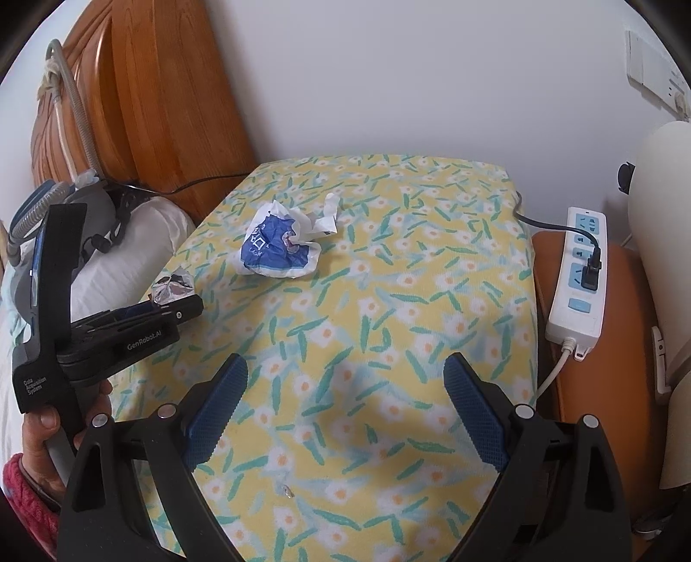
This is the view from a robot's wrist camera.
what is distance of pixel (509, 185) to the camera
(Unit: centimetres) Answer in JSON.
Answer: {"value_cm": 27.0}
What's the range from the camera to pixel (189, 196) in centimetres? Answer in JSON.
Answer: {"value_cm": 33.2}
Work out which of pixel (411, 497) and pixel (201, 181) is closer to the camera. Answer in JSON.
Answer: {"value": "pixel (411, 497)"}
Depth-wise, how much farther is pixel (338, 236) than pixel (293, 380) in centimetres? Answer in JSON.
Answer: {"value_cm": 8.3}
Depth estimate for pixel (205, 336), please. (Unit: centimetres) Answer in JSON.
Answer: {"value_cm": 20.6}
